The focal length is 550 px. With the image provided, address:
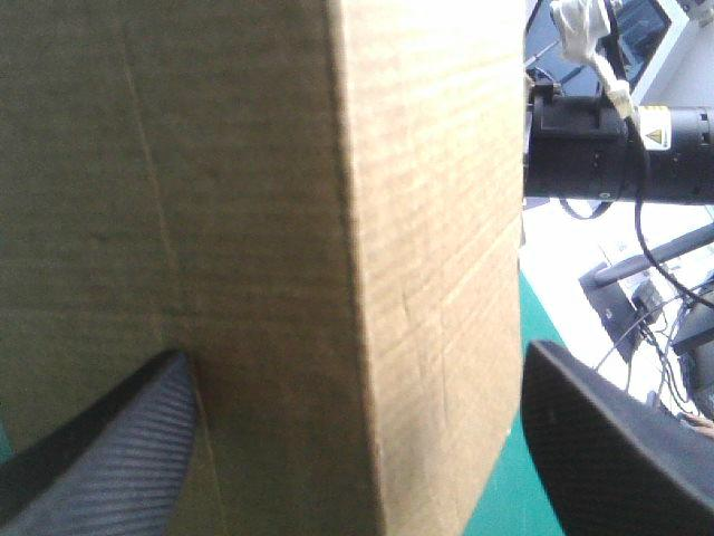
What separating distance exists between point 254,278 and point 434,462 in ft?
0.23

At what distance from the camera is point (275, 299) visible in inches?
4.22

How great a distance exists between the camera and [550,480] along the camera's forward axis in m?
0.11

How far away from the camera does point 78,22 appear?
0.10 m

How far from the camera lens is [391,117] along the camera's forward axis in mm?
106

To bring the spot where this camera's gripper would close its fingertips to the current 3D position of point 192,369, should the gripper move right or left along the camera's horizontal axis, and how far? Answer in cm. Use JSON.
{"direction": "left", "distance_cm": 3.5}

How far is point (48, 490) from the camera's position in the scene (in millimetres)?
68

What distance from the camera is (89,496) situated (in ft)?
0.25

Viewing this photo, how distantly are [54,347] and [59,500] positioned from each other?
0.07m

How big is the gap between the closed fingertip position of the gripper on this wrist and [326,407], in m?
0.01

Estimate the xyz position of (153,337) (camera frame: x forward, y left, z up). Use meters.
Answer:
(0.120, 0.043, -0.021)

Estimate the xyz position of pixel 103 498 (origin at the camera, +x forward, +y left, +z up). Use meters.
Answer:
(0.080, 0.036, -0.037)

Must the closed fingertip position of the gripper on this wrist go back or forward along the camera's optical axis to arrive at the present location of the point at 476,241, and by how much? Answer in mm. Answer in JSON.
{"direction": "forward", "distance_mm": 39}

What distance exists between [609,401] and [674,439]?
0.01 metres

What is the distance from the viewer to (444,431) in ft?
0.48

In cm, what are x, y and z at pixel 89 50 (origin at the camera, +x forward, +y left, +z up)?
(10.4, 4.9, 3.5)

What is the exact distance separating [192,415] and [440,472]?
6.8 cm

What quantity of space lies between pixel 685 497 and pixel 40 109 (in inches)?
4.91

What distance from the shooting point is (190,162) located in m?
0.10

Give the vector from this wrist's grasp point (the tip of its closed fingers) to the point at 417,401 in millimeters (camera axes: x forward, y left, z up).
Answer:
(8, -13, -6)

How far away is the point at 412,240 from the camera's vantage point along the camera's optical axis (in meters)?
0.12

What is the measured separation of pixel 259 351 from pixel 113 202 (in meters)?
0.04
